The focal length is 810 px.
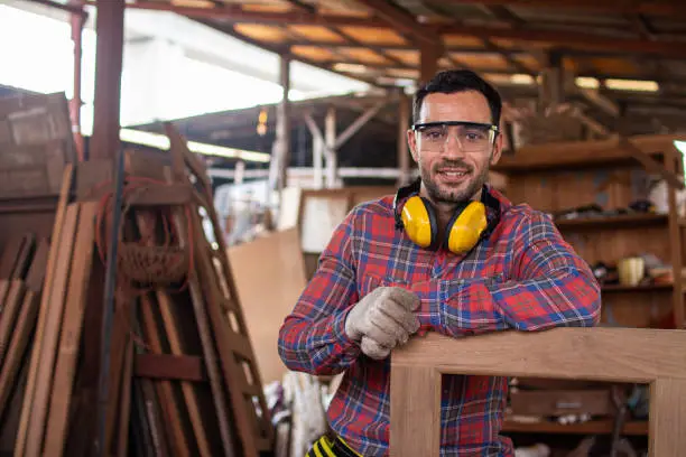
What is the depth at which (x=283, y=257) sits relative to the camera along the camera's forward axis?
29.8ft

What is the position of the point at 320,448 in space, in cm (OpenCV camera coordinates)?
(-6, 58, 212)

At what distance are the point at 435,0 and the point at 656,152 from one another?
300 cm

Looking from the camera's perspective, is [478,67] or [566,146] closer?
[566,146]

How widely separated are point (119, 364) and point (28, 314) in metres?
0.55

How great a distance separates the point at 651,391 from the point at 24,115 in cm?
415

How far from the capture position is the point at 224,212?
48.9 ft

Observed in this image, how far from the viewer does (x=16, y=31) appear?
1772 cm

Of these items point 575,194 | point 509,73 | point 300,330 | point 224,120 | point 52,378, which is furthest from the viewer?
point 224,120

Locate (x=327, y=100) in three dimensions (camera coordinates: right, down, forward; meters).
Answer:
(-0.25, -2.13, 13.43)

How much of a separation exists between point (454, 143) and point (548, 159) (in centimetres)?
442

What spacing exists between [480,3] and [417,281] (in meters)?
5.88

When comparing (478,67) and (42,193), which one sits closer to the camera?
(42,193)

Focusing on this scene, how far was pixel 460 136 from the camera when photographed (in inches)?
81.4

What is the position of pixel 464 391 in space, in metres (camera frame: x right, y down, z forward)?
(0.30, 0.40, 1.97)

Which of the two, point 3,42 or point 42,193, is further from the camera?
point 3,42

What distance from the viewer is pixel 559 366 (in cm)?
160

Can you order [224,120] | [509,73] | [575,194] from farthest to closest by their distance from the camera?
[224,120] > [509,73] > [575,194]

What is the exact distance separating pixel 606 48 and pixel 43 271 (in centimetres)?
615

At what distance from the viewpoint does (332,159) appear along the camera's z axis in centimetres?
1424

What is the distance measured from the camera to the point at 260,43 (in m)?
11.1

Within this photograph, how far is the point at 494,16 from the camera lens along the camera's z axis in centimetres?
835

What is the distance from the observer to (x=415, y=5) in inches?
325
